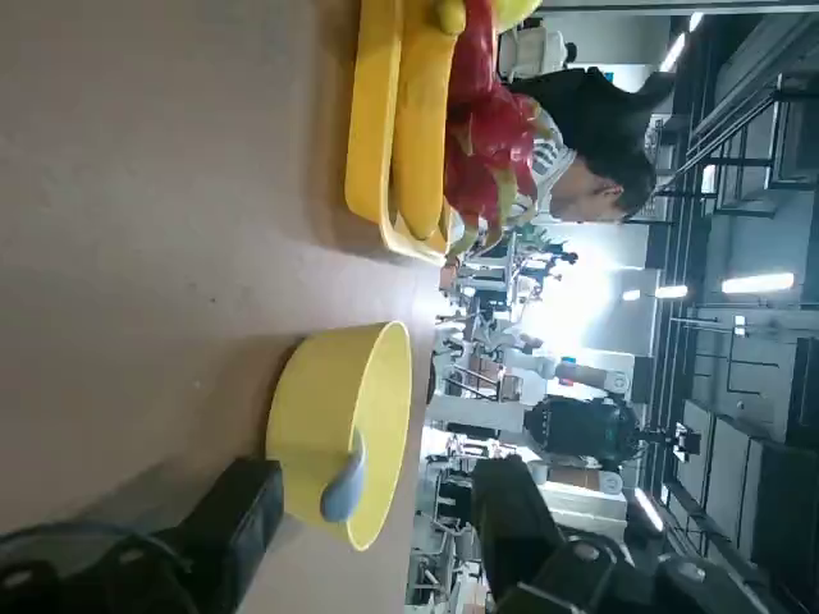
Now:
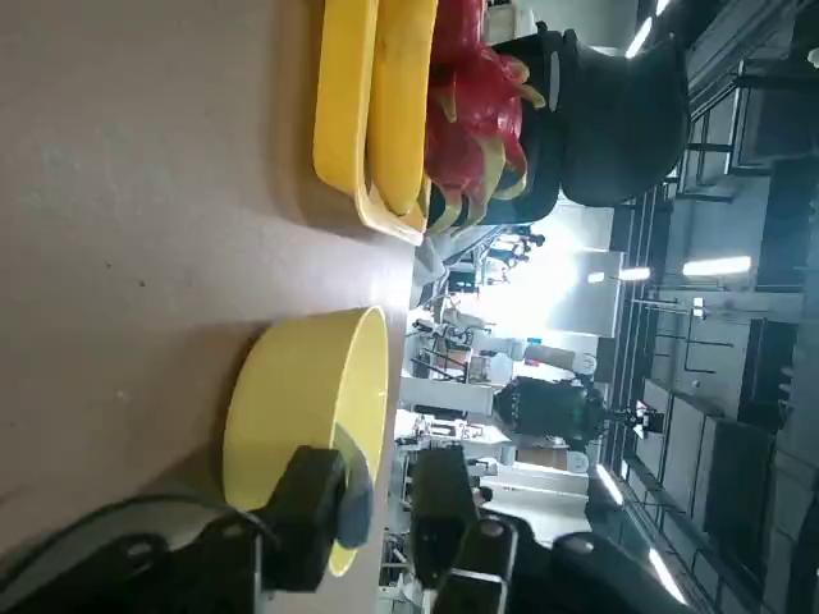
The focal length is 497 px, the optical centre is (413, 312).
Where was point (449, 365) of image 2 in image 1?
[482, 384]
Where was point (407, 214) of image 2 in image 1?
[429, 238]
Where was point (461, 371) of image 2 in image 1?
[493, 390]
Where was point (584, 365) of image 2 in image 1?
[616, 383]
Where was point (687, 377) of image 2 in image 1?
[730, 398]
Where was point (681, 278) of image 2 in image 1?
[721, 295]
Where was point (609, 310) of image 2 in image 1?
[646, 328]
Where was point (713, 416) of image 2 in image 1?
[758, 439]
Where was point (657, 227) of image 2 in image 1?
[694, 243]
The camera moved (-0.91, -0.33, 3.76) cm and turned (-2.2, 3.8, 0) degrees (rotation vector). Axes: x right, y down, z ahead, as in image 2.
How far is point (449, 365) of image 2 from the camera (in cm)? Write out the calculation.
In image 1: (482, 384)
Lens distortion: small
With the camera's turn undone = (482, 384) rotated by (2.2, -3.8, 0) degrees = (448, 364)
Shift in x = 448 - 449 = -1 px, too small to triangulate
Depth by eye ~ 579.6 cm
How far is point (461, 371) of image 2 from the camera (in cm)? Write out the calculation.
In image 1: (493, 390)
Lens distortion: small
With the camera's turn undone = (493, 390) rotated by (2.2, -3.8, 0) degrees = (459, 370)
Shift in x = 459 - 461 = -2 px, too small to triangulate
Depth by eye ~ 576.4 cm
